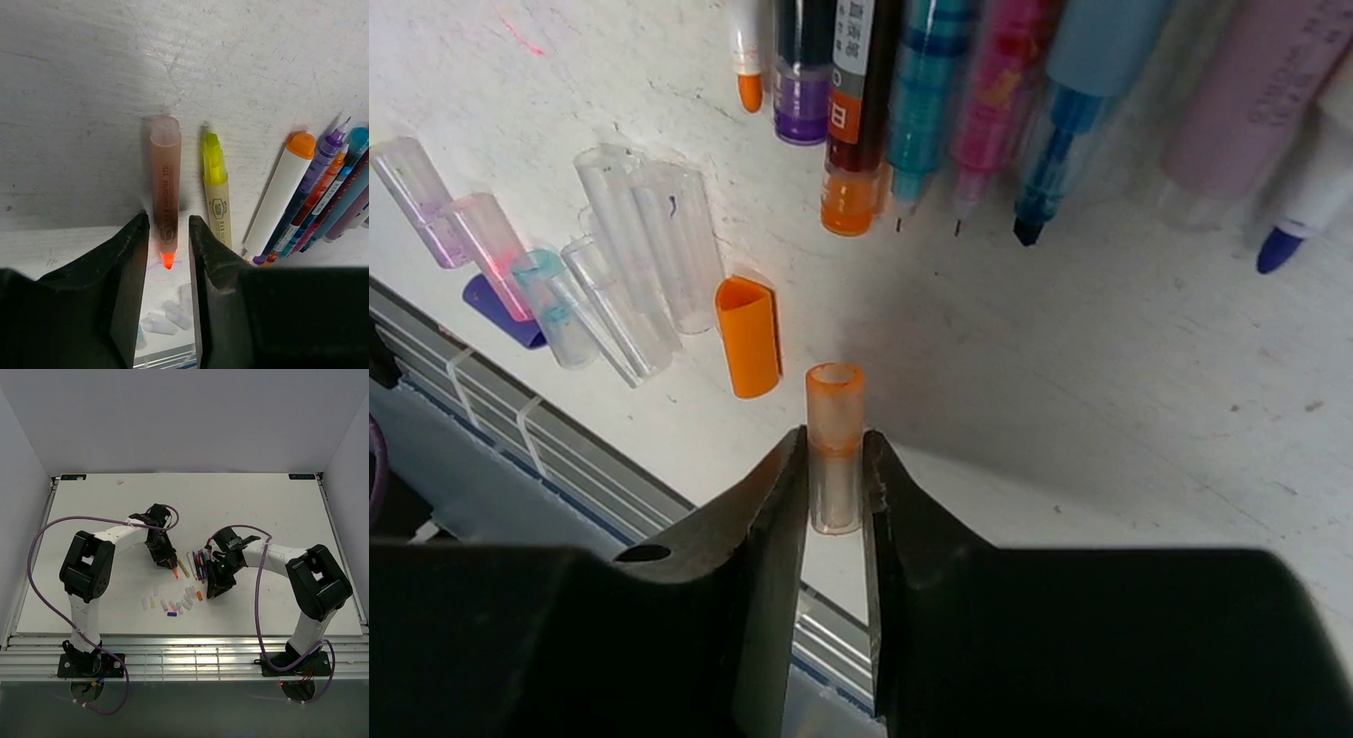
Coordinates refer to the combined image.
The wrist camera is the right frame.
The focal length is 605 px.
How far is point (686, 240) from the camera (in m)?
0.132
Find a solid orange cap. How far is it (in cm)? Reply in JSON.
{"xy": [747, 336], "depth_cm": 14.1}
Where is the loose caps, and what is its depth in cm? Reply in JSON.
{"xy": [631, 246], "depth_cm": 14.0}
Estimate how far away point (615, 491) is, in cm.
30.4
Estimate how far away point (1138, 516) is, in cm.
12.7
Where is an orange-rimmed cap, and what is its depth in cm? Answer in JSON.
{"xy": [836, 401], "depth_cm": 13.0}
